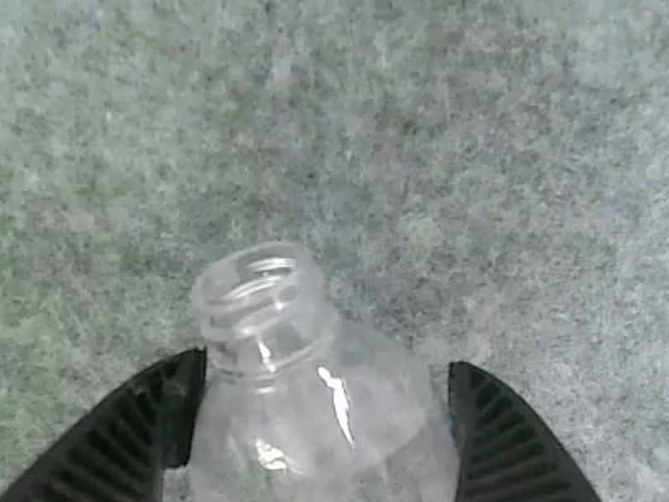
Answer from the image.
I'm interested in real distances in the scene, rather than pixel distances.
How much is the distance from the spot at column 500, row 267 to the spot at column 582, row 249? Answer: 1.9 cm
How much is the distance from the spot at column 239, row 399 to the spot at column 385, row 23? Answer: 7.4 cm
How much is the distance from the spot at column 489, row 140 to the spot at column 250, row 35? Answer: 5.1 cm
